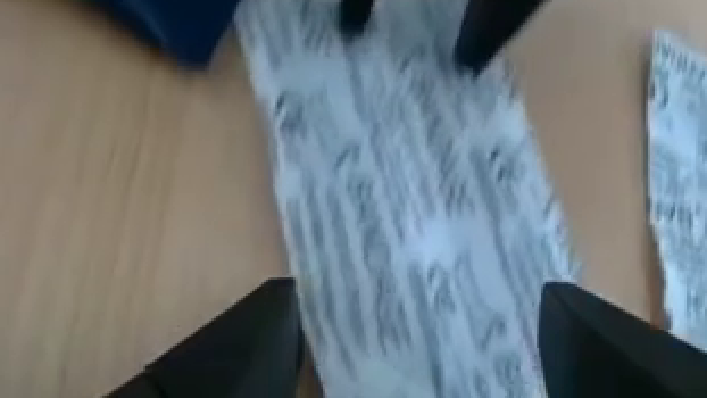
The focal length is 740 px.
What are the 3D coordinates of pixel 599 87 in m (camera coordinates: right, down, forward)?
(0.054, -0.024, 0.161)

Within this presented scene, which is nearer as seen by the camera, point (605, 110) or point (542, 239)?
point (542, 239)

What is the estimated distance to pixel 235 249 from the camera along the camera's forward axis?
0.11 meters

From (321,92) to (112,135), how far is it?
0.122ft

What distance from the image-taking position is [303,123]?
12.5cm

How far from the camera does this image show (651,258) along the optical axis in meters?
0.15

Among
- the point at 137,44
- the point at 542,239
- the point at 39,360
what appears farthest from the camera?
the point at 542,239

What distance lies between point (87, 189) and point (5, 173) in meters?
0.01

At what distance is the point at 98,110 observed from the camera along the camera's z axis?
4.35 inches

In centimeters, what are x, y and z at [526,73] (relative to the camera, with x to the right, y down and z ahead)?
(3.6, -2.6, 15.3)

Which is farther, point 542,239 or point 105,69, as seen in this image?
point 542,239

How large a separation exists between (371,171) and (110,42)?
47mm

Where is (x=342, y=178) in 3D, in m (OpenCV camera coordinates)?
(-0.002, -0.003, 0.124)

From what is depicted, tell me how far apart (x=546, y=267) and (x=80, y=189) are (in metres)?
0.08

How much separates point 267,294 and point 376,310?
0.081 ft

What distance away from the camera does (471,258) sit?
12.9cm

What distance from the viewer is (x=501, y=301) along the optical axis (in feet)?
0.42

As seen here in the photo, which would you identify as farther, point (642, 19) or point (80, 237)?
point (642, 19)

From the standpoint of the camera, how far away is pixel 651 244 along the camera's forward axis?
0.15 meters

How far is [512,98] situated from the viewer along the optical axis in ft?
0.49

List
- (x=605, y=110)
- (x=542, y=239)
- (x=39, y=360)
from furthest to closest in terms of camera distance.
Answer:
(x=605, y=110)
(x=542, y=239)
(x=39, y=360)

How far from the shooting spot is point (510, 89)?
5.85 inches
